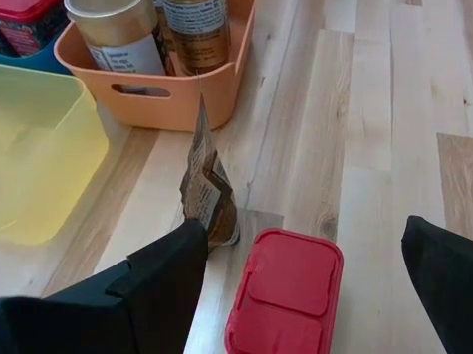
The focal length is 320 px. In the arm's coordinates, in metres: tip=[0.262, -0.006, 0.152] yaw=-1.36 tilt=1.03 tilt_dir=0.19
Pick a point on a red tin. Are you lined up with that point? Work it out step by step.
Red tin: pixel (284, 293)
Spot straight below the gripper: (293, 293)
Offset right in the picture: about -0.004 m
Offset up in the picture: about 0.000 m
Picture right, in the arm's axes = (cos(yaw), sin(yaw)) = (cos(-1.36), sin(-1.36)) = (0.209, -0.978)
Picture up, in the arm's axes = (-sin(yaw), cos(yaw)) = (0.978, 0.209)
Move = offset right * picture right + offset up * picture up = -0.004 * (0.209, -0.978) + 0.000 * (0.978, 0.209) = (-0.001, 0.004) m
New position = tip + move = (0.262, -0.006) + (-0.001, 0.004) = (0.261, -0.002) m
Distance to move = sqrt((-0.001)^2 + 0.004^2) = 0.004 m
Lined up (within 0.02 m)? 0.004 < 0.02, so yes
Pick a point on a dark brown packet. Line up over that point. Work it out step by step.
Dark brown packet: pixel (205, 190)
Spot straight below the gripper: (293, 293)
Offset right in the picture: about -0.052 m
Offset up in the picture: about 0.071 m
Picture right, in the arm's axes = (cos(yaw), sin(yaw)) = (cos(-1.36), sin(-1.36)) = (0.209, -0.978)
Picture up, in the arm's axes = (-sin(yaw), cos(yaw)) = (0.978, 0.209)
Move = offset right * picture right + offset up * picture up = -0.052 * (0.209, -0.978) + 0.071 * (0.978, 0.209) = (0.059, 0.066) m
New position = tip + move = (0.262, -0.006) + (0.059, 0.066) = (0.321, 0.060) m
Distance to move = sqrt(0.059^2 + 0.066^2) = 0.089 m
Lined up before moving (within 0.02 m)? 0.089 >= 0.02, so no
